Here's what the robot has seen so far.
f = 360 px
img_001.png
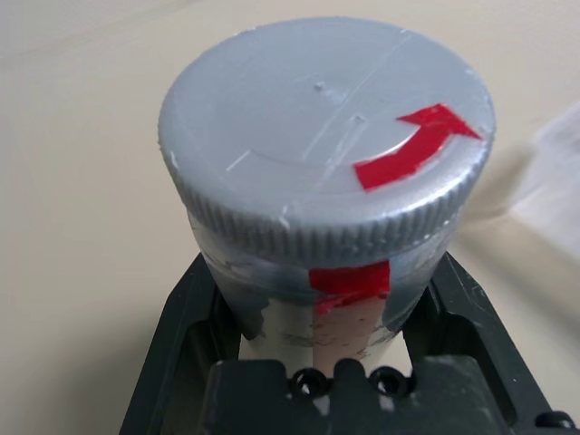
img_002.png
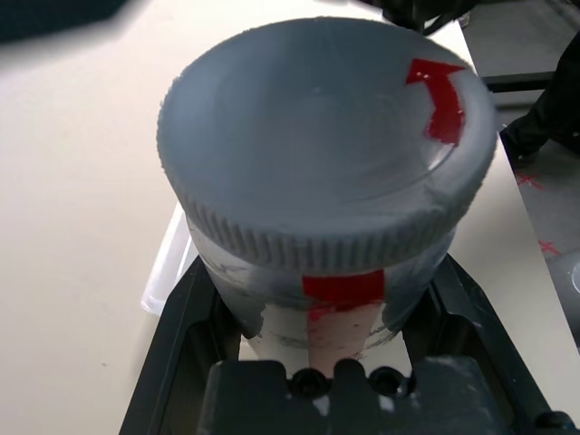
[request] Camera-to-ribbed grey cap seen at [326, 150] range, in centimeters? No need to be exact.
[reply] 6 cm
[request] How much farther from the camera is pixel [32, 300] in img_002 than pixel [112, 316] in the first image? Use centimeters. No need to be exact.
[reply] 10 cm
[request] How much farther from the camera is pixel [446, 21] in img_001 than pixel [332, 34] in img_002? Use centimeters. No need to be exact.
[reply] 28 cm
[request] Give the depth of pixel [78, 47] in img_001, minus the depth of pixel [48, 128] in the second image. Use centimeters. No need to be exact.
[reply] -8 cm
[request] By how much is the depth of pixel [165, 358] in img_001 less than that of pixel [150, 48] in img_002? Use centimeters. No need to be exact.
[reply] 42 cm
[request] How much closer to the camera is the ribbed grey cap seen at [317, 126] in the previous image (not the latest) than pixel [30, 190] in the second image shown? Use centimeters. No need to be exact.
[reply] 27 cm
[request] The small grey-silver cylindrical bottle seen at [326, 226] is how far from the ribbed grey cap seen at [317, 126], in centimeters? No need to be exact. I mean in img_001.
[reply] 2 cm
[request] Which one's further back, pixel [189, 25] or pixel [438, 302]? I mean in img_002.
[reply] pixel [189, 25]
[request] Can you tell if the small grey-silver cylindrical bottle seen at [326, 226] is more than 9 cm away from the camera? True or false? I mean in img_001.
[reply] false
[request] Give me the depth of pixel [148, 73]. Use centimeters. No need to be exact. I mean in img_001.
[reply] 28 cm
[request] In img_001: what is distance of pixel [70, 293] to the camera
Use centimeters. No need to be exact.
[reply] 16 cm
